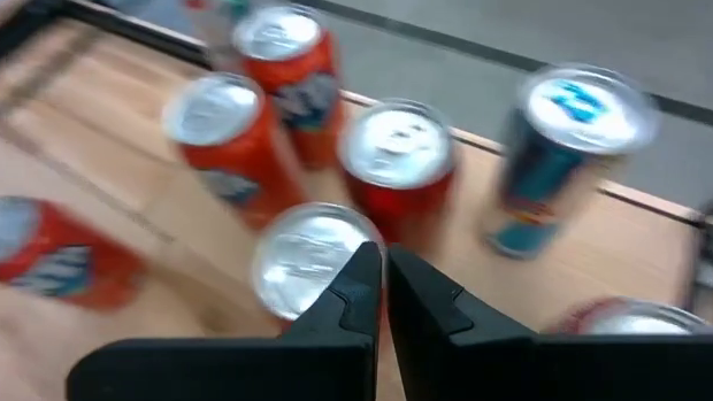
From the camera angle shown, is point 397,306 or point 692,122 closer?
point 397,306

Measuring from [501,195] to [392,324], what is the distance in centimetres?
15.3

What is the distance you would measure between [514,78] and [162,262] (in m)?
1.518

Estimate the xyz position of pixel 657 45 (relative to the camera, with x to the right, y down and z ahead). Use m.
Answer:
(1.192, -0.615, 1.477)

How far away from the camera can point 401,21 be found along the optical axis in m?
1.759

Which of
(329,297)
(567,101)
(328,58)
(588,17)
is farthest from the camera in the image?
(588,17)

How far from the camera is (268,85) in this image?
239 mm

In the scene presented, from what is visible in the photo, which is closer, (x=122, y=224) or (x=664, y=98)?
(x=122, y=224)

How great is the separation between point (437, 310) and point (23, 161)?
22.60 inches

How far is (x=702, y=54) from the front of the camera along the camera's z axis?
142.3 cm

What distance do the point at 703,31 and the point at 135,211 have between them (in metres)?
2.045

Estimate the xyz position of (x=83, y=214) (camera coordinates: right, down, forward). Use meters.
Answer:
(-0.296, 0.015, 0.400)

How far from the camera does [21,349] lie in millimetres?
337

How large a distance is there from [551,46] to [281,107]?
1660 millimetres

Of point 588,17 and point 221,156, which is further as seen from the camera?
point 588,17

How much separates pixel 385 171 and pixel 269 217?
125mm

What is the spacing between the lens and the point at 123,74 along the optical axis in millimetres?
504

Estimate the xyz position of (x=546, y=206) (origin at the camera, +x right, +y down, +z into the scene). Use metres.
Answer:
(0.100, 0.003, 0.197)

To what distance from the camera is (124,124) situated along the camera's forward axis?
17.97 inches

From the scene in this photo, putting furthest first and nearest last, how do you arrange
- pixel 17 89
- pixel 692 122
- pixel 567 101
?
pixel 692 122 → pixel 17 89 → pixel 567 101

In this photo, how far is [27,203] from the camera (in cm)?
25.9

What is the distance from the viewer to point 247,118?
209mm

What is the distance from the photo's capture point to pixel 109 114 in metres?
0.469
